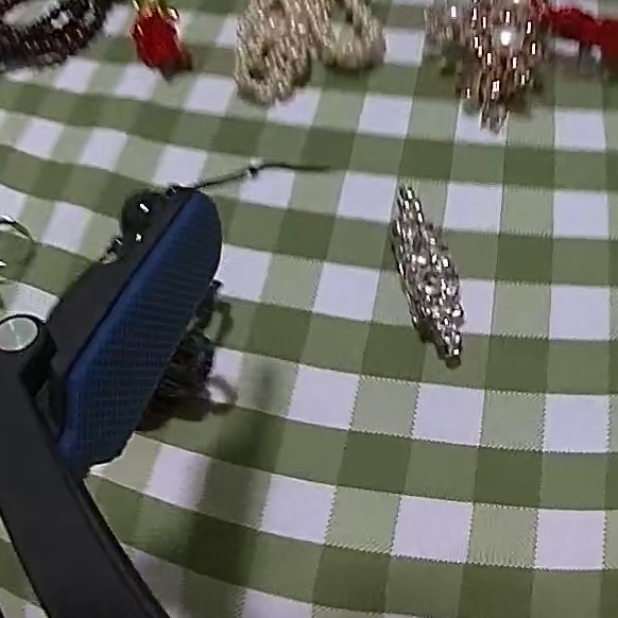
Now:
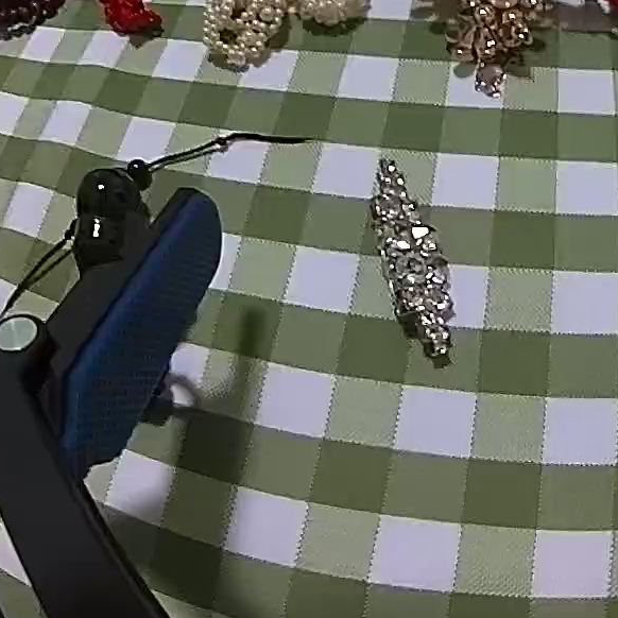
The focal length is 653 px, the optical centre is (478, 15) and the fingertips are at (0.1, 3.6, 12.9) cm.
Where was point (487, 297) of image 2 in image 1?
[493, 308]
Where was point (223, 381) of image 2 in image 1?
[257, 381]
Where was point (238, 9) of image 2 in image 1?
[265, 49]
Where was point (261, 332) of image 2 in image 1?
[291, 338]
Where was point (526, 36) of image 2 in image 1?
[527, 79]
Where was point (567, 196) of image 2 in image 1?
[563, 222]
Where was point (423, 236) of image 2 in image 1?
[438, 253]
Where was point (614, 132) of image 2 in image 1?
[604, 165]
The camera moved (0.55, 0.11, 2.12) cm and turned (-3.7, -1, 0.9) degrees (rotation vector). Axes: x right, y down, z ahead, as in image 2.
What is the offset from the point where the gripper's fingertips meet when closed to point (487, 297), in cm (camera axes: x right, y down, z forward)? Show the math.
In image 1: (493, 308)
Lens distortion: too large to triangulate
Depth by eye ≈ 12.8 cm
Right of the camera ≈ 0.2 cm
Down from the camera ≈ 5.9 cm
Offset = (right, down, depth) - fingertips = (0.2, 5.9, 12.8) - (0.1, 3.6, 12.9) = (0.1, 2.3, -0.1) cm
Would closing now pinch that exact spot? no
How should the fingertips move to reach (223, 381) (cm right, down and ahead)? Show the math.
In image 1: (257, 381)
Lens distortion: too large to triangulate
Depth by eye ≈ 11.2 cm
Right of the camera ≈ -5.3 cm
Down from the camera ≈ 7.6 cm
Offset = (right, down, depth) - fingertips = (-5.3, 7.6, 11.2) - (0.1, 3.6, 12.9) = (-5.4, 4.0, -1.7) cm
Would closing now pinch that exact spot? no
